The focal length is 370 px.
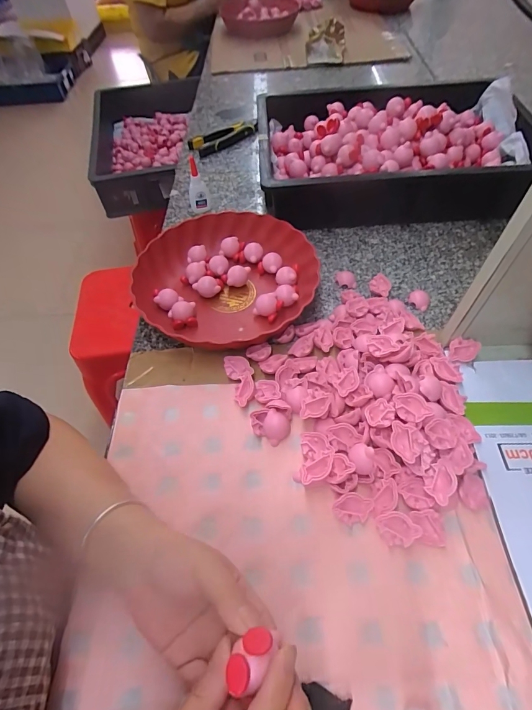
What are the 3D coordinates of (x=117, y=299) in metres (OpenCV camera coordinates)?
(-0.340, -0.126, 0.839)

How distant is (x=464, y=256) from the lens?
0.537 m

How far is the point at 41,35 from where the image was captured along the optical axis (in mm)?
1970

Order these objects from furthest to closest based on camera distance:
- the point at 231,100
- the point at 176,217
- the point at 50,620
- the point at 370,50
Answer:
the point at 370,50, the point at 231,100, the point at 176,217, the point at 50,620

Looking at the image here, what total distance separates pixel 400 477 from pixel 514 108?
0.626 meters

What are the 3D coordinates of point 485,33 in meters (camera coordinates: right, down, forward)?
(0.573, -0.840, 0.950)

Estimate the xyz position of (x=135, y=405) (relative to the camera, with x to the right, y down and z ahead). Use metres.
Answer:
(-0.148, 0.058, 0.415)

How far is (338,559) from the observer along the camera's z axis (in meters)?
0.324

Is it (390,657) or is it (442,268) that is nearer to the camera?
(390,657)

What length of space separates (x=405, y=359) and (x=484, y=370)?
3.47 inches

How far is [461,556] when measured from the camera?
0.317 m

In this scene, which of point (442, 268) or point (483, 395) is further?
point (442, 268)

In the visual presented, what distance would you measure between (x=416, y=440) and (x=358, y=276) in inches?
10.82

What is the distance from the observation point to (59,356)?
67.54 inches

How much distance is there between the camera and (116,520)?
0.299 m

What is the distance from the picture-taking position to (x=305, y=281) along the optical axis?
0.497 metres

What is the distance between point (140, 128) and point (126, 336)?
2.660ft

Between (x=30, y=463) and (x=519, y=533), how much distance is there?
433mm

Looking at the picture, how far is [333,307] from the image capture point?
1.635 ft

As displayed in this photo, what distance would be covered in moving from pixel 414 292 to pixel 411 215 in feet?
0.518

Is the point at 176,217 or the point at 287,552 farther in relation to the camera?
the point at 176,217

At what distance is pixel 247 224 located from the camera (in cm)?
53.6

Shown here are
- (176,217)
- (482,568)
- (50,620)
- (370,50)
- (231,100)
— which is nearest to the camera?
(50,620)
